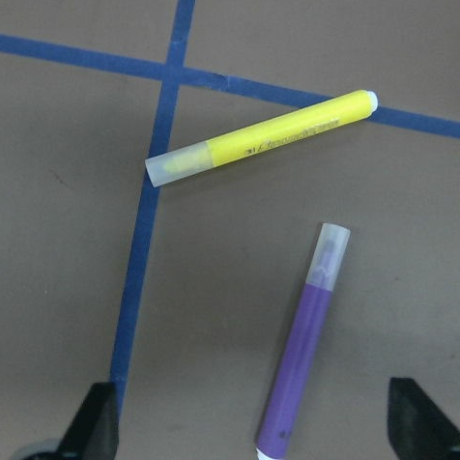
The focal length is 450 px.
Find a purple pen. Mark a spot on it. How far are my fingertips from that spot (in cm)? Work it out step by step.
Where the fingertips would meet: pixel (250, 390), depth: about 16.0 cm
Purple pen: pixel (275, 430), depth: about 24.1 cm
Forward = object depth - fingertip depth = 24.1 - 16.0 = 8.1 cm
Right of the fingertips: about 2.0 cm
Down from the fingertips: about 5.1 cm
Distance = sqrt(forward^2 + right^2 + down^2) = sqrt(8.1^2 + 2.0^2 + 5.1^2) = 9.8 cm
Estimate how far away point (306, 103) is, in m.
0.26
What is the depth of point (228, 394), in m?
0.25
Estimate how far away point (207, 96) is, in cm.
25.4
